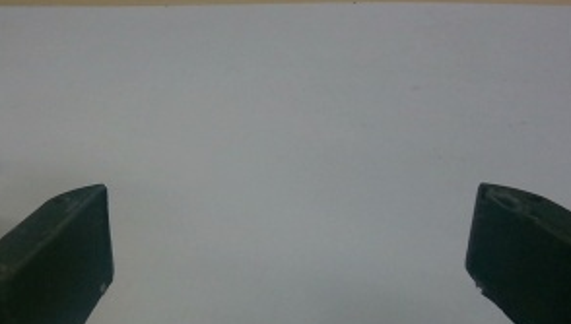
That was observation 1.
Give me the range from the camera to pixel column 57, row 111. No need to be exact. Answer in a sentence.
The camera is separated from pixel column 57, row 111 by 336 mm.

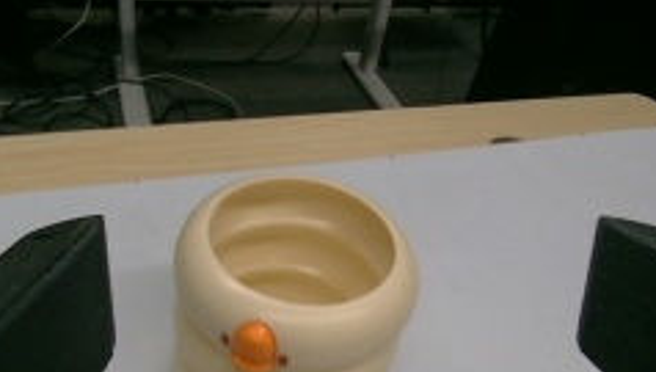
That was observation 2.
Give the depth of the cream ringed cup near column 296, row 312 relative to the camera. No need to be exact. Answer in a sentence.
In this image, the depth of the cream ringed cup near column 296, row 312 is roughly 213 mm.

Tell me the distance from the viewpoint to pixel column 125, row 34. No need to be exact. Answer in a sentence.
From the viewpoint of this photo, pixel column 125, row 34 is 1629 mm away.

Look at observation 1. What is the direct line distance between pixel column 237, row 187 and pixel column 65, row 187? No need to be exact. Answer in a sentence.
The real-world distance between pixel column 237, row 187 and pixel column 65, row 187 is approximately 121 mm.

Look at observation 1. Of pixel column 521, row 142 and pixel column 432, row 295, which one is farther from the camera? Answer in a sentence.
For pixel column 432, row 295 versus pixel column 521, row 142, the deeper object is pixel column 521, row 142.

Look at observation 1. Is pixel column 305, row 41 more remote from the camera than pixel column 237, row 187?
Yes.

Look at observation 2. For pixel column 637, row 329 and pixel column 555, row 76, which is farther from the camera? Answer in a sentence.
Comparing how far pixel column 637, row 329 and pixel column 555, row 76 are from the camera, the farther is pixel column 555, row 76.

